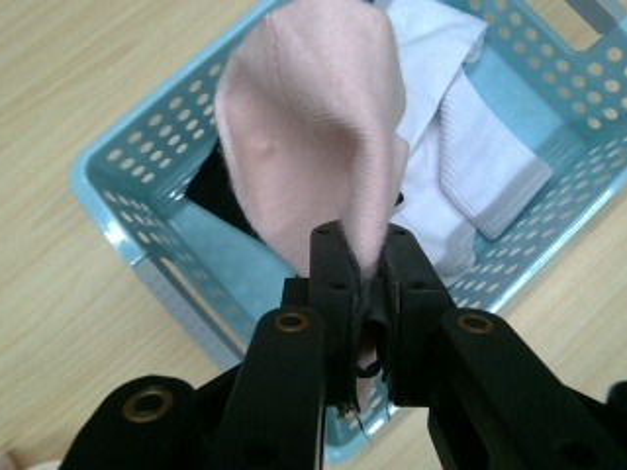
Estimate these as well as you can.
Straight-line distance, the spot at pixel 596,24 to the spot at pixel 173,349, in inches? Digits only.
13.4
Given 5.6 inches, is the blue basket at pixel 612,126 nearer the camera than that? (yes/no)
No
